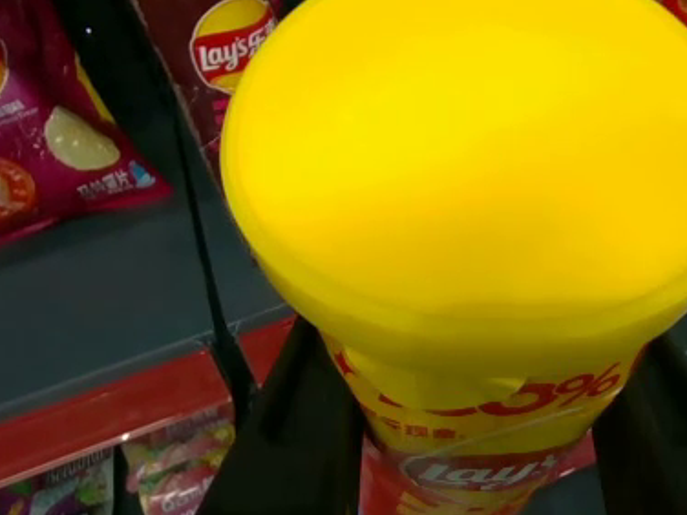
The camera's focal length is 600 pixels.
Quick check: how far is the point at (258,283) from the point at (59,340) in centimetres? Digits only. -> 13.1
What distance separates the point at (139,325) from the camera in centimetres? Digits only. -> 40.0
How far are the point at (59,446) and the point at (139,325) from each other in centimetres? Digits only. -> 8.4
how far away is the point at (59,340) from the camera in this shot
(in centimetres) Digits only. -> 40.7
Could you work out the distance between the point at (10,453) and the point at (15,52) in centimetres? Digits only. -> 27.9
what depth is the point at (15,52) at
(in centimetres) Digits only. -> 46.2
